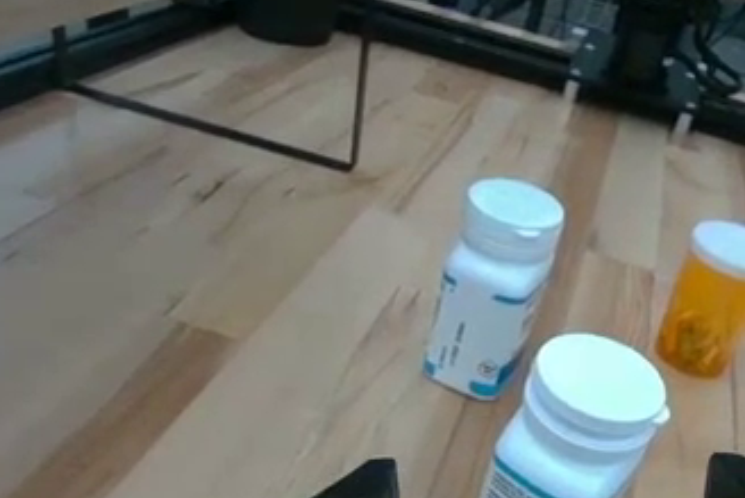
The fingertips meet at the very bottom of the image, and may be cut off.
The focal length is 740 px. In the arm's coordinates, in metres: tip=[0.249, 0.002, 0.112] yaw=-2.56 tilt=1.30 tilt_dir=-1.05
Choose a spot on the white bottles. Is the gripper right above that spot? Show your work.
White bottles: at (568, 474)
Spot straight below the gripper: below the picture
Error right in the picture ≈ 0.028 m
Error up in the picture ≈ 0.072 m
Picture right, in the arm's axes = (cos(yaw), sin(yaw)) = (cos(-2.56), sin(-2.56)) = (-0.836, -0.549)
Picture up, in the arm's axes = (-sin(yaw), cos(yaw)) = (0.549, -0.836)
Move = error right × picture right + error up × picture up = 0.028 × (-0.836, -0.549) + 0.072 × (0.549, -0.836) = (0.016, -0.076) m
Target = tip + move = (0.249, 0.002) + (0.016, -0.076) = (0.265, -0.074) m
Length of the move = √(0.016² + (-0.076)²) = 0.078 m
Lined up (within 0.02 m)? 0.078 ≥ 0.02, so no
